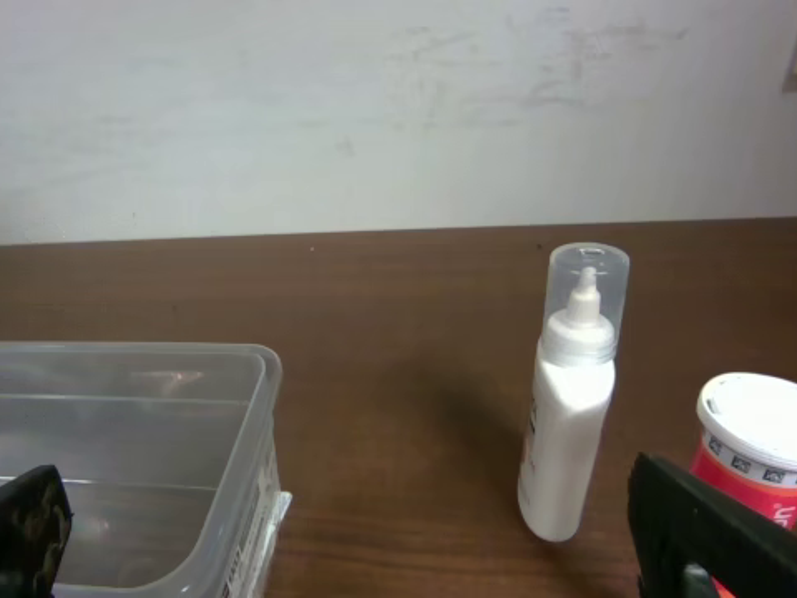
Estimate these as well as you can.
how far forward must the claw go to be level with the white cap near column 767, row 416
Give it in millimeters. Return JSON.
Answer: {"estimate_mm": 81}
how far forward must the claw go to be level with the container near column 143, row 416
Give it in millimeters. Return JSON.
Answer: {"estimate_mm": 171}
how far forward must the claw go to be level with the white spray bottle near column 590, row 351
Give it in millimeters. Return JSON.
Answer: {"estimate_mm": 119}
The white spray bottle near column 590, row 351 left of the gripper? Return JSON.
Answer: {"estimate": false}
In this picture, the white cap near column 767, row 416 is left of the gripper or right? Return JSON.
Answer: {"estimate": "right"}
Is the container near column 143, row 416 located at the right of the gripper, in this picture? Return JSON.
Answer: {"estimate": false}
